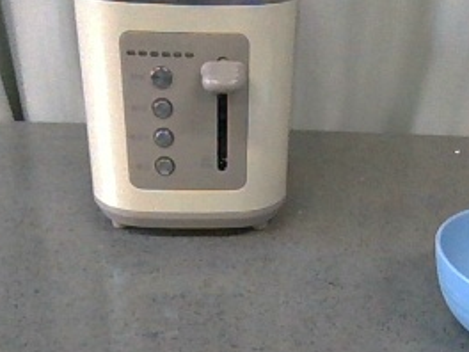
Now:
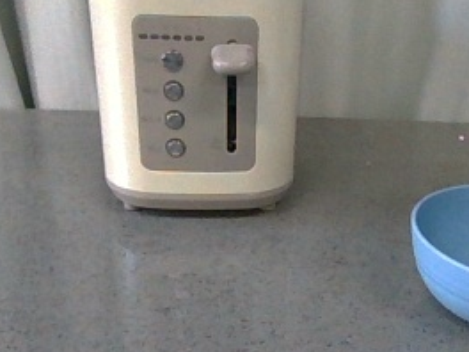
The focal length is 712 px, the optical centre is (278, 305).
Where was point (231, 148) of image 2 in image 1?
[222, 166]
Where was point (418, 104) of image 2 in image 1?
[413, 116]
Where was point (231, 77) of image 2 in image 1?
[222, 95]
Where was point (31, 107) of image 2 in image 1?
[19, 119]
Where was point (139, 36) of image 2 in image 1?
[127, 53]
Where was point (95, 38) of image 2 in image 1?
[82, 54]
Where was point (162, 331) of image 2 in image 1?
out of view
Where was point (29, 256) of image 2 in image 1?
[14, 278]
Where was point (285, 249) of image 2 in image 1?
[277, 270]
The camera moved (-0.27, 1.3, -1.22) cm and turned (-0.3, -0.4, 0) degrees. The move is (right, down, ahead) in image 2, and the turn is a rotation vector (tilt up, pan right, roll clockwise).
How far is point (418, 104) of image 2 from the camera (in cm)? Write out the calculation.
Same point in image 1: (413, 116)
Lens distortion: small
With the camera's turn undone = (413, 116) rotated by (0.3, 0.4, 0) degrees = (418, 112)
Parallax in y = 112 - 104 = 8 px, too small to triangulate
Depth: about 77.9 cm
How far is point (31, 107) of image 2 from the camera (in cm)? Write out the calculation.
Same point in image 1: (19, 119)
Lens distortion: small
With the camera's turn undone = (19, 119) rotated by (0.3, 0.4, 0) degrees = (24, 115)
Parallax in y = 115 - 107 = 8 px, too small to triangulate
Depth: about 78.4 cm
